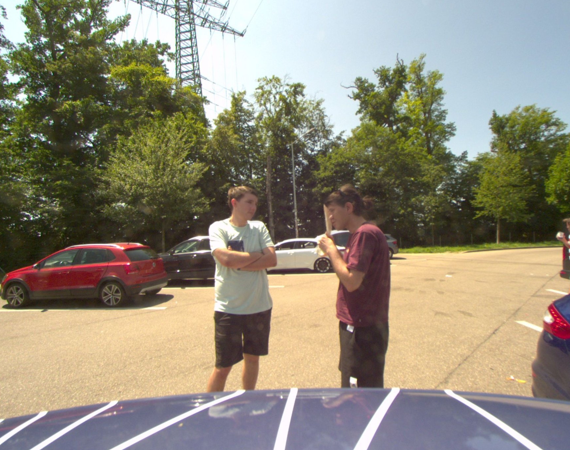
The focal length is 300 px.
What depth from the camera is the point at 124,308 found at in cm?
748

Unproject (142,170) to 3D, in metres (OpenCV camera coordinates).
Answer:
(-7.77, -2.98, 17.00)

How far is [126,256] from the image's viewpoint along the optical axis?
728cm

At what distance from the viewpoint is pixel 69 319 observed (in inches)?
258

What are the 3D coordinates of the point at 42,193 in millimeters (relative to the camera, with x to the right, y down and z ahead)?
(-17176, -2211, 22161)

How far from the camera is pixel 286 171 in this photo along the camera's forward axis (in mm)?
29264

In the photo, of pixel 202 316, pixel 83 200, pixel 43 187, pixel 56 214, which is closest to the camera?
pixel 202 316

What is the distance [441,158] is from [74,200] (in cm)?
3490

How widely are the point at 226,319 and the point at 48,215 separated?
81.3 feet

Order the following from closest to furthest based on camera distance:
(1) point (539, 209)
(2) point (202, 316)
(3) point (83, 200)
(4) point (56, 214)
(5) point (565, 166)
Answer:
(2) point (202, 316), (4) point (56, 214), (3) point (83, 200), (5) point (565, 166), (1) point (539, 209)

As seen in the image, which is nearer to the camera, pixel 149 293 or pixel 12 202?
pixel 149 293

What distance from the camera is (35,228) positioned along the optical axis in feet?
62.5

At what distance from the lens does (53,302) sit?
23.2 feet

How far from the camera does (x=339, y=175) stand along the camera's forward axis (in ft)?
109

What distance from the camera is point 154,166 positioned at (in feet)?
54.8

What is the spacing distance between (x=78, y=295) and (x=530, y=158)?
44649 millimetres

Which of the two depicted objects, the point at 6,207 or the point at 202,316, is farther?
the point at 6,207

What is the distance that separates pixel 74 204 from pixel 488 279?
79.9ft

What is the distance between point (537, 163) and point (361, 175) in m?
24.6

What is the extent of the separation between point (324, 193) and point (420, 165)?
12.4m

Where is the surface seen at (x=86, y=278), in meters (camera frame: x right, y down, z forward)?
(-4.50, 1.23, 6.98)

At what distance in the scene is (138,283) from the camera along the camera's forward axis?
23.2 feet

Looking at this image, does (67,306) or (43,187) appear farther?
(43,187)
